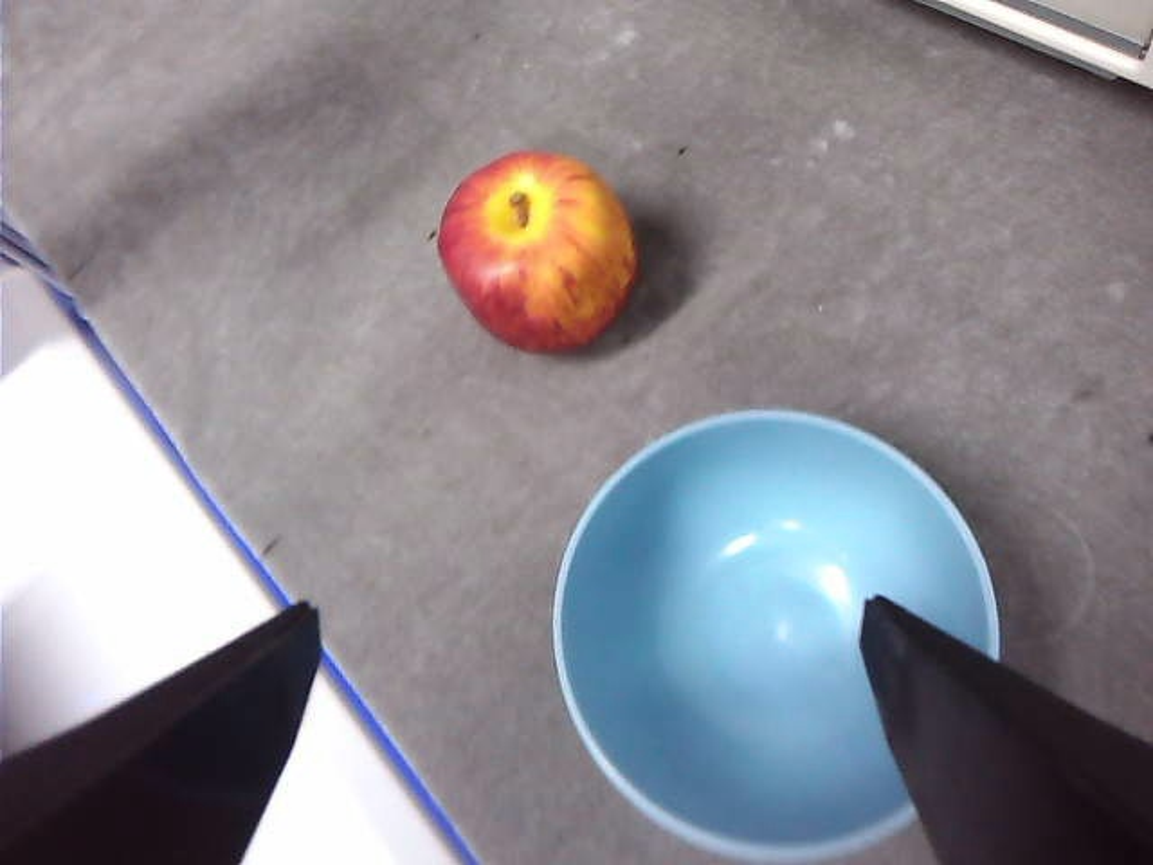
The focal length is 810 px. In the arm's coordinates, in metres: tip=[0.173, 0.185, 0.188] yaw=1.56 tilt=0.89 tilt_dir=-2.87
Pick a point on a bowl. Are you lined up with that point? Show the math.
Bowl: at (775, 620)
Going straight down, the gripper lands at: (746, 742)
Gap right in the picture ≈ 0.012 m
Gap up in the picture ≈ 0.039 m
Picture right, in the arm's axes = (cos(yaw), sin(yaw)) = (cos(1.56), sin(1.56)) = (0.011, 1.000)
Picture up, in the arm's axes = (-sin(yaw), cos(yaw)) = (-1.000, 0.011)
Move = gap right · picture right + gap up · picture up = 0.012 · (0.011, 1.000) + 0.039 · (-1.000, 0.011) = (-0.039, 0.012) m
Target = tip + move = (0.173, 0.185) + (-0.039, 0.012) = (0.134, 0.197) m
Length of the move = √((-0.039)² + 0.012²) = 0.041 m
Lined up (within 0.02 m)? 0.041 ≥ 0.02, so no
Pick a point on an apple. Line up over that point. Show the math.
Apple: at (535, 251)
Going straight down, the gripper lands at: (746, 742)
Gap right in the picture ≈ -0.056 m
Gap up in the picture ≈ 0.162 m
Picture right, in the arm's axes = (cos(yaw), sin(yaw)) = (cos(1.56), sin(1.56)) = (0.011, 1.000)
Picture up, in the arm's axes = (-sin(yaw), cos(yaw)) = (-1.000, 0.011)
Move = gap right · picture right + gap up · picture up = -0.056 · (0.011, 1.000) + 0.162 · (-1.000, 0.011) = (-0.163, -0.054) m
Target = tip + move = (0.173, 0.185) + (-0.163, -0.054) = (0.010, 0.131) m
Length of the move = √((-0.163)² + (-0.054)²) = 0.172 m
Already lined up (within 0.02 m)? 0.172 ≥ 0.02, so no
